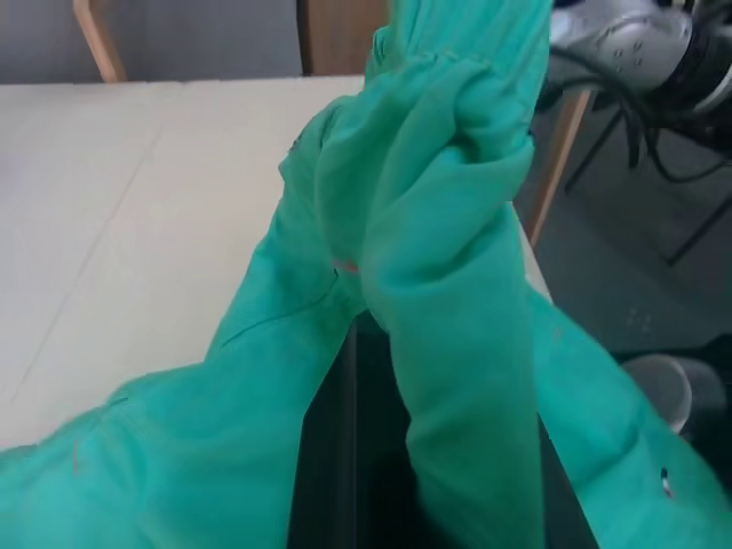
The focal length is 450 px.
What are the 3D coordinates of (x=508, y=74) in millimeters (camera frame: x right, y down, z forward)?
(21, -30, 67)

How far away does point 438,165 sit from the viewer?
6.3cm

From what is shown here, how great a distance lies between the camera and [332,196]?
0.247 feet

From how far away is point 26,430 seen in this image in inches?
10.96

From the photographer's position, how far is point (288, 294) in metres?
0.121

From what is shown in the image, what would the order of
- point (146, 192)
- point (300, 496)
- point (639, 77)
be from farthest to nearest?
point (146, 192) > point (639, 77) > point (300, 496)

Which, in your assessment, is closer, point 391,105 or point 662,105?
point 391,105

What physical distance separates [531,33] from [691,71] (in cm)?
29.7

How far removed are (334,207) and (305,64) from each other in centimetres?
87.2

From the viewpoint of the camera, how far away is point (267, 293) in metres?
0.124

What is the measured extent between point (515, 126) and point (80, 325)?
36.3 centimetres

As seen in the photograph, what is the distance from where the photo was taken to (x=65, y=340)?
326 millimetres

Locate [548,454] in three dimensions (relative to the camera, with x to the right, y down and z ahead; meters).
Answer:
(0.025, 0.025, 0.063)

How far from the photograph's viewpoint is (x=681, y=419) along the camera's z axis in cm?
37.9

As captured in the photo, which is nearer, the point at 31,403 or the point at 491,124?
the point at 491,124

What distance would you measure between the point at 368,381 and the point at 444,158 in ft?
0.111

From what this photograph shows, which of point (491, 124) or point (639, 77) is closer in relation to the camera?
point (491, 124)

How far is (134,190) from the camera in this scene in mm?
454

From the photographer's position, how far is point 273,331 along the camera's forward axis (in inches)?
4.77

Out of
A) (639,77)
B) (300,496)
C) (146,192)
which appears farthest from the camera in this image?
(146,192)

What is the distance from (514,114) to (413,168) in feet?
0.056

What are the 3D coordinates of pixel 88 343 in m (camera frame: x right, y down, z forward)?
(-0.201, 0.048, 0.324)
